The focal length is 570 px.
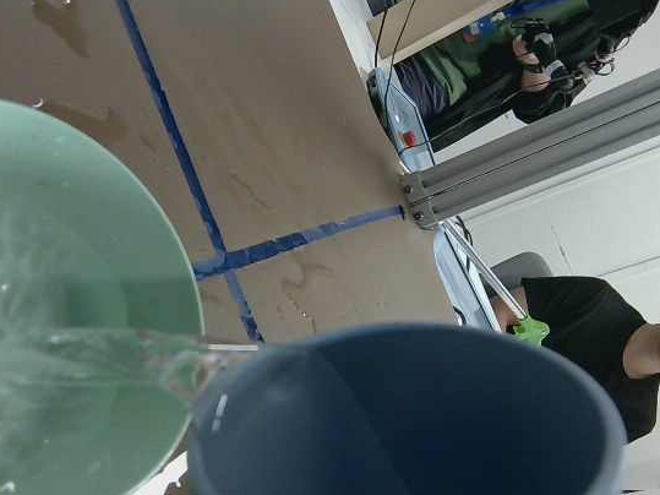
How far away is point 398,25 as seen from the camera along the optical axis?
4.081 ft

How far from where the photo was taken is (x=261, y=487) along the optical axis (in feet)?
0.440

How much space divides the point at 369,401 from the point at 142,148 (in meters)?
0.188

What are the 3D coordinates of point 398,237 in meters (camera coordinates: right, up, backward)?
(0.071, 0.011, -0.581)

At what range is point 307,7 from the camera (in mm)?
594

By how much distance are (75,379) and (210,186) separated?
151 millimetres

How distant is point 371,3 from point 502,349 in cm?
139.7

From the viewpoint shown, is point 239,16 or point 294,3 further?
point 294,3

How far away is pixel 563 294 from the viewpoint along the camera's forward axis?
1.486 metres

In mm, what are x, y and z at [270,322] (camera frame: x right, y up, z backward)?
(-34, -43, -325)

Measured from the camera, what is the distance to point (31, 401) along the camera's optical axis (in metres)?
0.180

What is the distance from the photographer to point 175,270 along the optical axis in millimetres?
213

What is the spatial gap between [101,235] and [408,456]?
0.436 feet

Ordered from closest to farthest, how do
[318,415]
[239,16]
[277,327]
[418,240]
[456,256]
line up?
[318,415]
[277,327]
[239,16]
[418,240]
[456,256]

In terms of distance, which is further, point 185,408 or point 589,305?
point 589,305

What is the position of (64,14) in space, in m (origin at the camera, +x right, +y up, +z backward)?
(-0.124, 0.109, -0.267)

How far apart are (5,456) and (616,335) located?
1.554 m

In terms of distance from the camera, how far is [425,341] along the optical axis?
0.496 ft

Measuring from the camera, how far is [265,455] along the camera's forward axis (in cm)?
13.6

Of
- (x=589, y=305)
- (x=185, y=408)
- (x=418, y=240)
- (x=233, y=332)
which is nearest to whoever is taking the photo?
(x=185, y=408)

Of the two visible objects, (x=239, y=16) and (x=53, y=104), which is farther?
(x=239, y=16)

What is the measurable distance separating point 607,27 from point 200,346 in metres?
1.192

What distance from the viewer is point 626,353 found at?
4.788 ft
